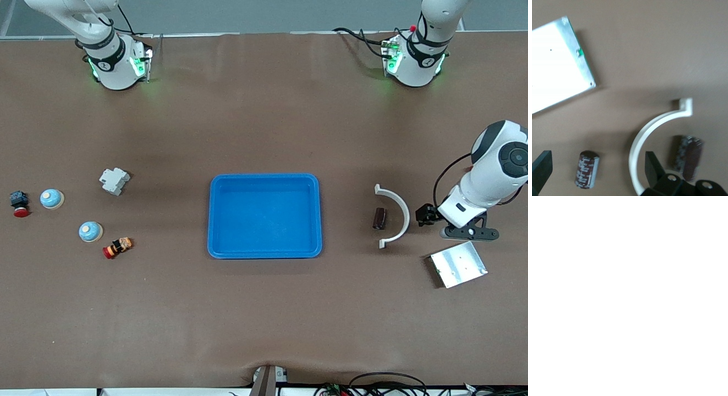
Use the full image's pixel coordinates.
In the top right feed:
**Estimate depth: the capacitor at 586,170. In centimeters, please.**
22.8

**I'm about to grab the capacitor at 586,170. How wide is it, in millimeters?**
29

